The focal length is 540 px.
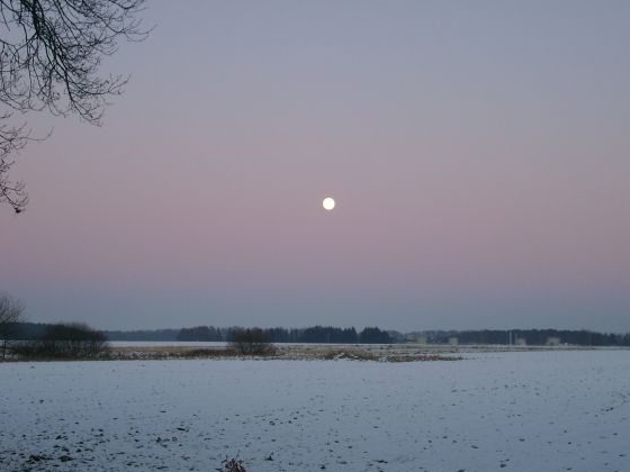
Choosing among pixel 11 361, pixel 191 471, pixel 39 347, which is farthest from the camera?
pixel 39 347

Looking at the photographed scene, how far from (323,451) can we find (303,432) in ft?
8.17

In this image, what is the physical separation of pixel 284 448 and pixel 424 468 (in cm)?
421

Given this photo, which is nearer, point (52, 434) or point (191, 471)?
point (191, 471)

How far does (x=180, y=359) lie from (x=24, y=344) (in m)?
19.2

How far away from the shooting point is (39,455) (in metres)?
13.8

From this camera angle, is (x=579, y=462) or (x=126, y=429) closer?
(x=579, y=462)

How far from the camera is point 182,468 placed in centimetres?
1357

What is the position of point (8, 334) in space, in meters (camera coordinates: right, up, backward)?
(-35.38, -11.40, -63.88)

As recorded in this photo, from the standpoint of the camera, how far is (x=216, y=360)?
5756 cm

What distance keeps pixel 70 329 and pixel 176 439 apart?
55065 mm

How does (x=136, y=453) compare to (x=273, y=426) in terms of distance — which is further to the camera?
(x=273, y=426)

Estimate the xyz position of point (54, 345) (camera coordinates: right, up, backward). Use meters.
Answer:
(-29.91, -12.63, -63.36)

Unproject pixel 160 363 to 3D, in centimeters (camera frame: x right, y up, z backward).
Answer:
(-1378, -1140, -4883)

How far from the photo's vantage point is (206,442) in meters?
16.4

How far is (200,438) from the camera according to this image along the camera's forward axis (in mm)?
16722

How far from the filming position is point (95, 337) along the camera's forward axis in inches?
2622

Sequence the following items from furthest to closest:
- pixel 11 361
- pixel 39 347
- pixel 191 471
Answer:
pixel 39 347
pixel 11 361
pixel 191 471

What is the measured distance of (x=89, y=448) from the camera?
48.9 ft

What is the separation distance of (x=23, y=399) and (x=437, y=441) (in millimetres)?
17749

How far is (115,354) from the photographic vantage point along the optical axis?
217 feet

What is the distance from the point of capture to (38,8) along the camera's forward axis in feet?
27.8

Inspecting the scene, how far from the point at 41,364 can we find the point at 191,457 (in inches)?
1488
